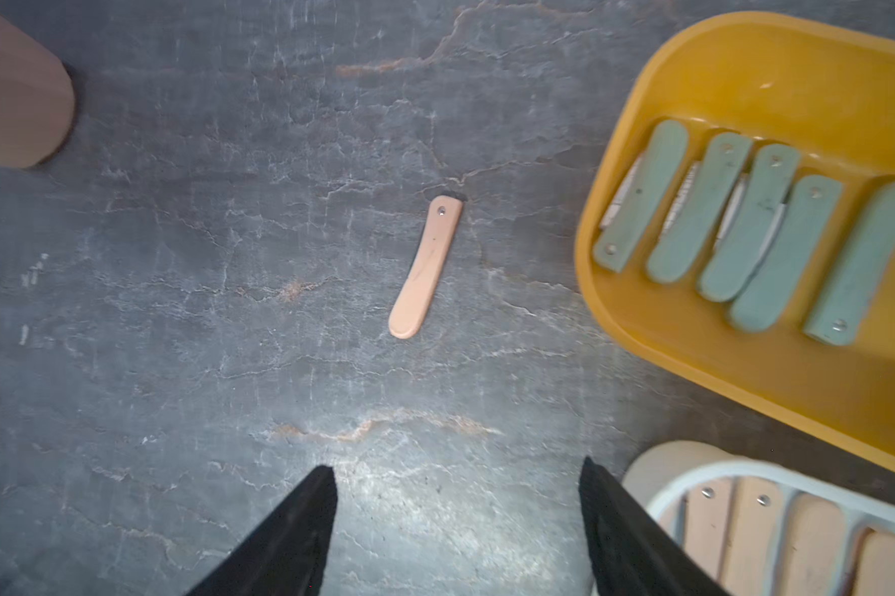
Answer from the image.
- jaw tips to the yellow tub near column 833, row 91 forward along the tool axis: 0.138 m
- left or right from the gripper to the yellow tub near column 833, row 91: right
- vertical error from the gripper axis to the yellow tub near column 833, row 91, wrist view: up: 0.098 m
